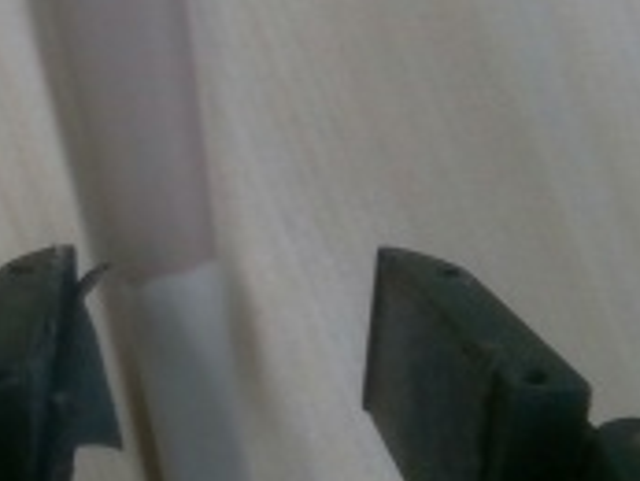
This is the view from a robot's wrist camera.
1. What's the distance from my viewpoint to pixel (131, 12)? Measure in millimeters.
approx. 131 millimeters
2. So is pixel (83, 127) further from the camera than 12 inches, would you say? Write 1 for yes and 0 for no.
0
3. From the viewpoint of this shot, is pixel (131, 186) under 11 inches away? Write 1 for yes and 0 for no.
1
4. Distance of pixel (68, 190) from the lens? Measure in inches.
approx. 4.9 inches
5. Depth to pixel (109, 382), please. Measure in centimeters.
approx. 12.6 centimeters
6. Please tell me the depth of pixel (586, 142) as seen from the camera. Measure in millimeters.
approx. 160 millimeters
